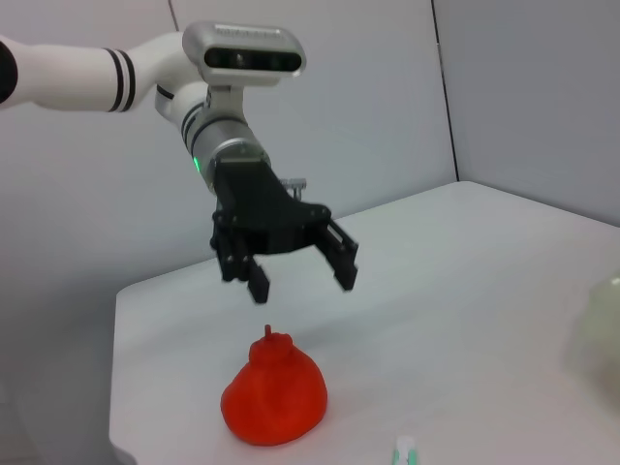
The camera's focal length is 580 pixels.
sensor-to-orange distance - 17.5 in
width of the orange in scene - 2.9 in
